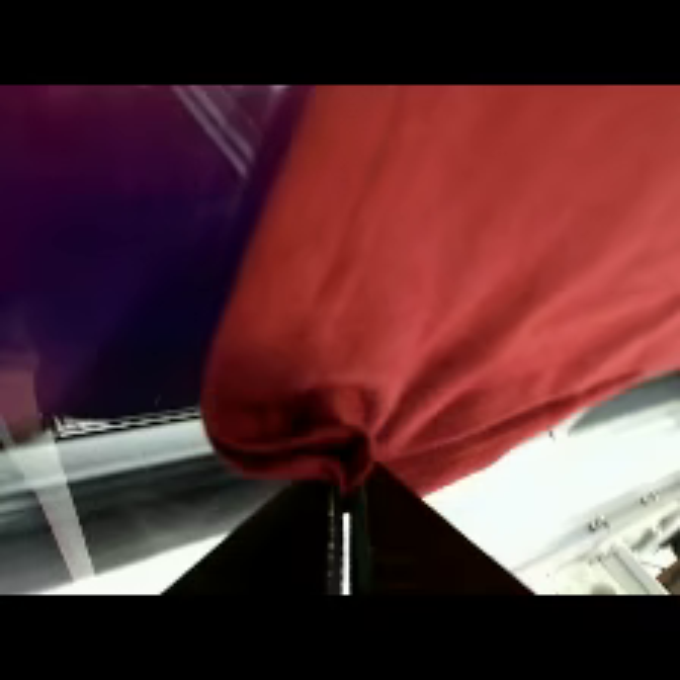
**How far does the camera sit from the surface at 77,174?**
8.5 cm

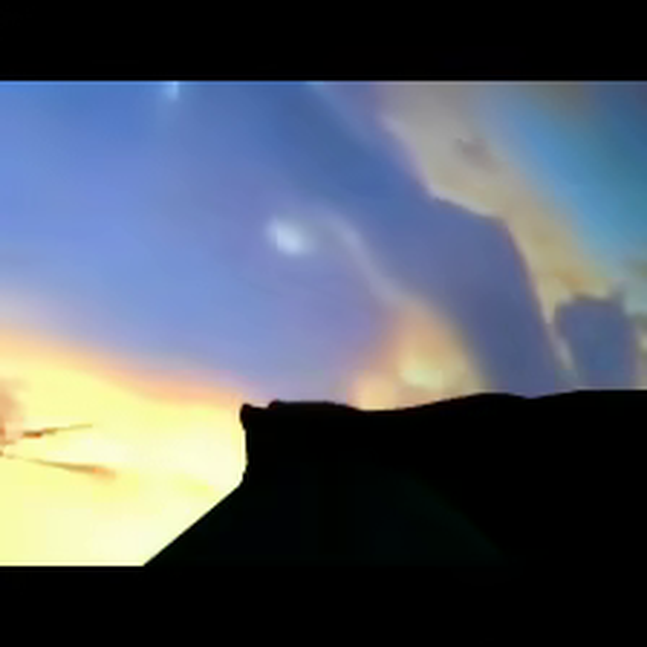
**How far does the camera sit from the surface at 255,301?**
28.7 cm

